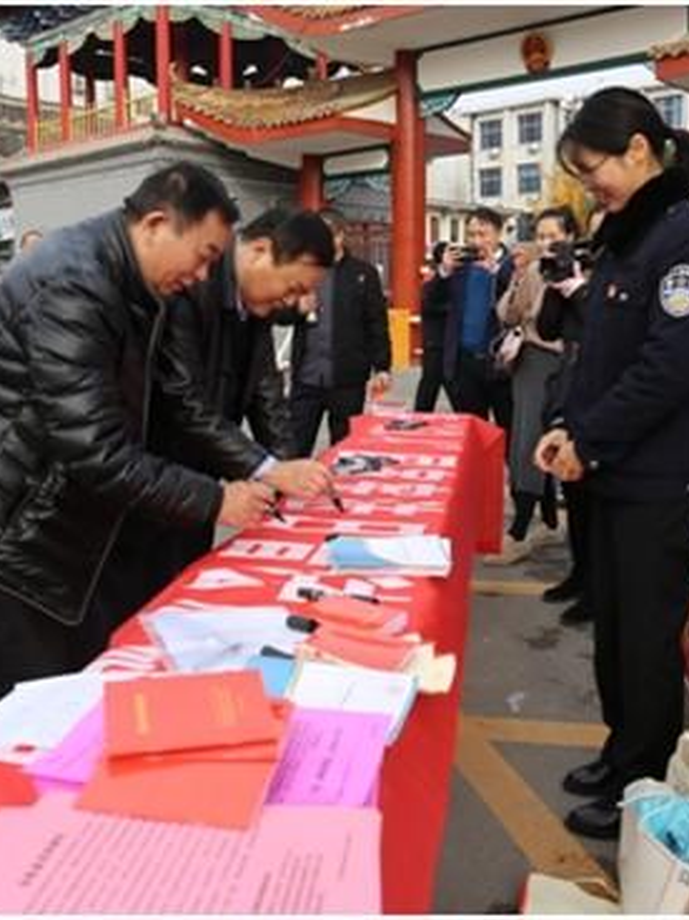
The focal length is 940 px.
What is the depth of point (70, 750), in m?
1.020
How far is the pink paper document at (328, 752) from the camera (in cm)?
103.6
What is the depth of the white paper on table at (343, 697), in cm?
120.6
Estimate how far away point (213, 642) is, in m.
1.393
